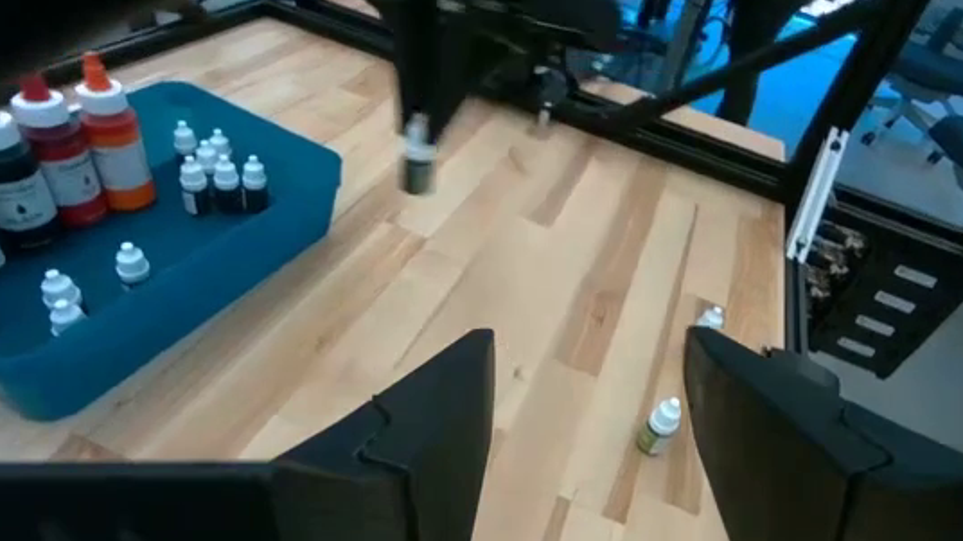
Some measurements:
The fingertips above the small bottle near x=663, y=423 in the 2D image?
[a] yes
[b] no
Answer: a
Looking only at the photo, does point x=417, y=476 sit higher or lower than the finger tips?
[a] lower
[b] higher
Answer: a
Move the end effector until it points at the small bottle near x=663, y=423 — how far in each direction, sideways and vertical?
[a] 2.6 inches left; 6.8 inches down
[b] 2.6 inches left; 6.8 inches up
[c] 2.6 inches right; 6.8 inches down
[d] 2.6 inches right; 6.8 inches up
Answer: c
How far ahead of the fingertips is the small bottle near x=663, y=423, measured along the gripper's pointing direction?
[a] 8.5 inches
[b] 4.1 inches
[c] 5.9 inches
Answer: a
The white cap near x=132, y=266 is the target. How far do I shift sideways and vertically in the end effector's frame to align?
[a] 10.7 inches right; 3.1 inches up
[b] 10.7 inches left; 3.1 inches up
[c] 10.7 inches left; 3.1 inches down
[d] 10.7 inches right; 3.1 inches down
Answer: c
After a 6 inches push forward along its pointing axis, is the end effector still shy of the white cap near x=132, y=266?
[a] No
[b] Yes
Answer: b
